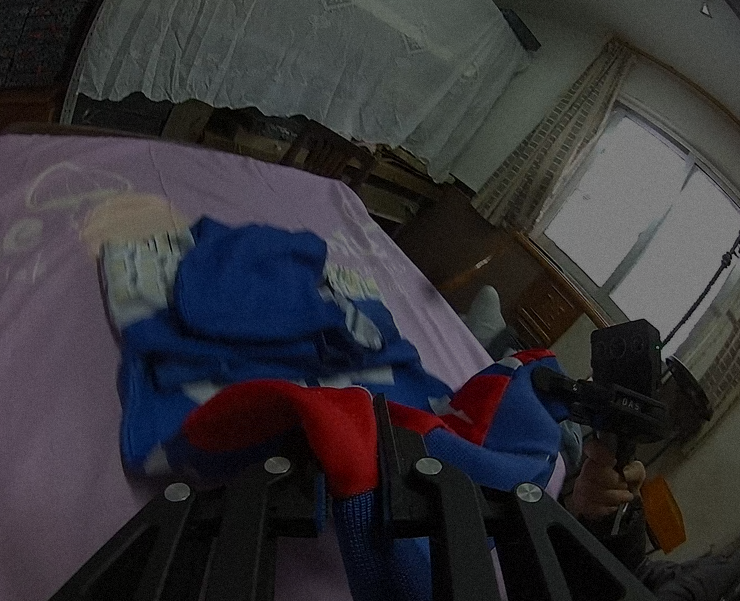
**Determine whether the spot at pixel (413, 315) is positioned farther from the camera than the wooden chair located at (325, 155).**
no

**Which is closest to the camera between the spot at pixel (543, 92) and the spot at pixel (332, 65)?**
spot at pixel (332, 65)

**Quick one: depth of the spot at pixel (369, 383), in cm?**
32.3

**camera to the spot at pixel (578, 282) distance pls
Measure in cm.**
145.5

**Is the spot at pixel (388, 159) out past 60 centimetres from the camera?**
yes

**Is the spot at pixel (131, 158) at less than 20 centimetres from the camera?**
no

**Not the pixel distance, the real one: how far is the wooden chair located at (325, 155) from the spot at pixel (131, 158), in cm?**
80.0

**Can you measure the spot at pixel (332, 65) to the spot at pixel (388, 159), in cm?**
55.2

